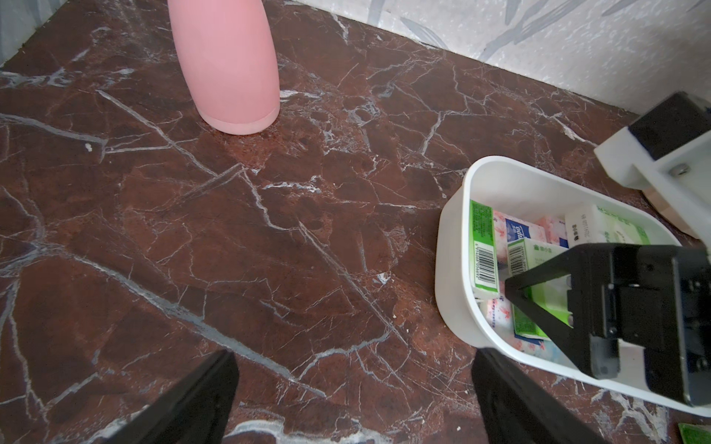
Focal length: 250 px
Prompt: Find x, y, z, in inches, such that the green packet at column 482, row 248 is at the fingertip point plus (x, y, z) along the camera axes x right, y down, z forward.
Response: (4.1, -1.1, 4.2)

